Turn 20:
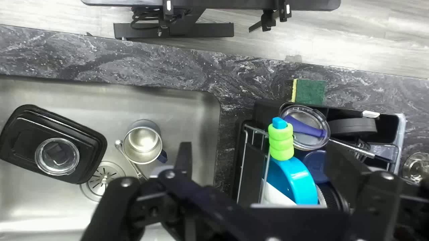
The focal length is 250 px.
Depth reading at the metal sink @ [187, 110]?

about 674 mm

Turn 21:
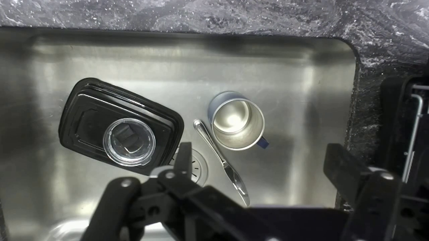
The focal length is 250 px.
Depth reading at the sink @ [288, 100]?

about 504 mm

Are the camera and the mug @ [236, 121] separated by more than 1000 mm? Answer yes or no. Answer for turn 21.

no

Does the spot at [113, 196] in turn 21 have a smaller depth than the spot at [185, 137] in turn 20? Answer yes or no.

yes

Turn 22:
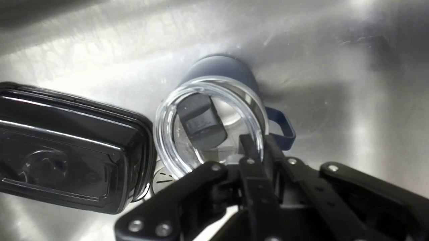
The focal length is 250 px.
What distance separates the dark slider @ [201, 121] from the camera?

about 193 mm

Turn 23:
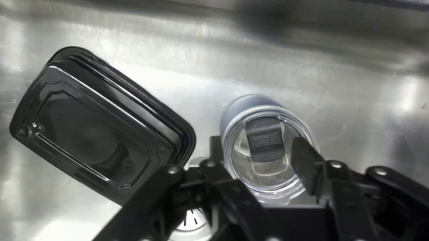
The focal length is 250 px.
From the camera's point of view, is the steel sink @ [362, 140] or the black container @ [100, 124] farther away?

the steel sink

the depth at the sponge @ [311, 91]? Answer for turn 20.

about 569 mm

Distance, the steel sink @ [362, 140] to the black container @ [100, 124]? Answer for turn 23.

about 334 mm

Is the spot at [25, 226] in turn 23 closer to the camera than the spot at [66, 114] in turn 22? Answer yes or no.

no

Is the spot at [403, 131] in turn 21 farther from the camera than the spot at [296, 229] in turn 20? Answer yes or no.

yes

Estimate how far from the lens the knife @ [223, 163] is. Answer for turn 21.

about 515 mm

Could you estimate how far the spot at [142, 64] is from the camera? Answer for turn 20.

about 483 mm

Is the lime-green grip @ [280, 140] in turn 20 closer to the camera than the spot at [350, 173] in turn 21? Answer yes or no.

no

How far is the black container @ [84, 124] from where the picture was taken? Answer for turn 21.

about 429 mm

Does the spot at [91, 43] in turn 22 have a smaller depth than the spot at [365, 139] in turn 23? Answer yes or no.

yes

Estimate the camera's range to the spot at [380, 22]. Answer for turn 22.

about 243 mm

